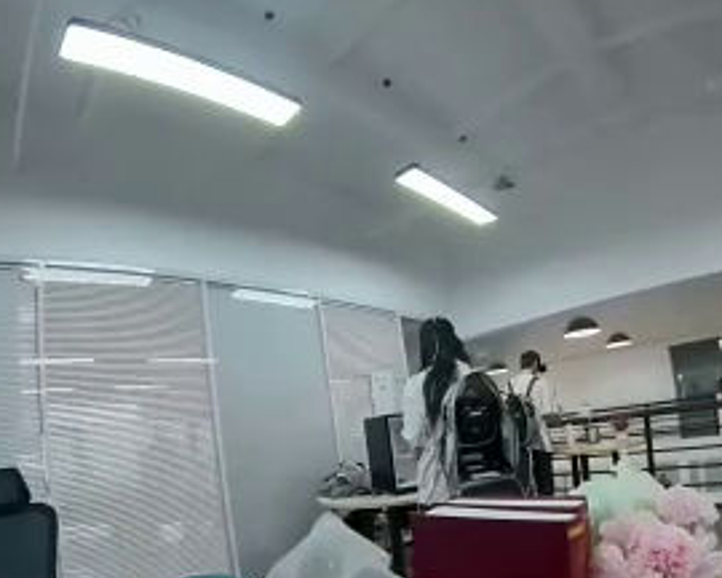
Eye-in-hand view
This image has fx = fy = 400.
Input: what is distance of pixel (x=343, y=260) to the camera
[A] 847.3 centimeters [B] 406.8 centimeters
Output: B
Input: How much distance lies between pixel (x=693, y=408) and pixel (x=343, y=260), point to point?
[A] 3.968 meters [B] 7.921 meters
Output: A
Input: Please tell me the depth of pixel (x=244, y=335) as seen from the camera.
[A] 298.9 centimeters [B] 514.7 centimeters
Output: A
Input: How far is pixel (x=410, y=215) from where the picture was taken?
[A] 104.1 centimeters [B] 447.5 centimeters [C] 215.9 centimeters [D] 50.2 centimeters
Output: B
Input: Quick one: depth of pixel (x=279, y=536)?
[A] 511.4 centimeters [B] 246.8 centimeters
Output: B
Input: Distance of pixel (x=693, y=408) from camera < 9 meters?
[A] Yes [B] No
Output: A
